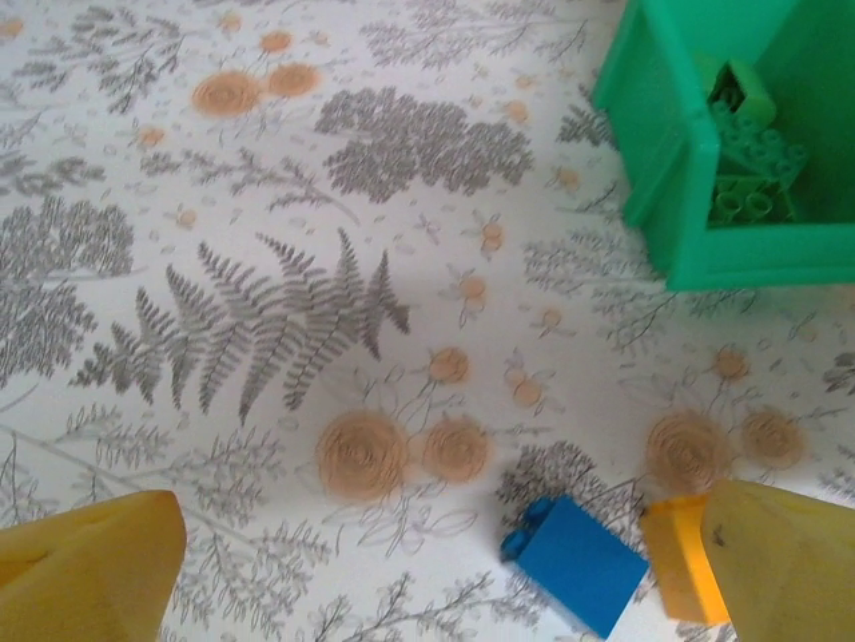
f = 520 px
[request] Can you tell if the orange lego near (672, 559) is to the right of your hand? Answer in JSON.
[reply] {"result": true}
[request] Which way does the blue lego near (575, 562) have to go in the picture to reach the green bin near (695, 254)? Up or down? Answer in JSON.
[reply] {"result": "up"}
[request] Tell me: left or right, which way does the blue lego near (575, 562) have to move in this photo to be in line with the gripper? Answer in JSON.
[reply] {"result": "left"}
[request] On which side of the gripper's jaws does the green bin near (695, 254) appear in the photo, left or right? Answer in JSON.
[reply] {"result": "right"}
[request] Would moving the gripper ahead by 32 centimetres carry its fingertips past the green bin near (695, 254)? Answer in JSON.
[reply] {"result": true}
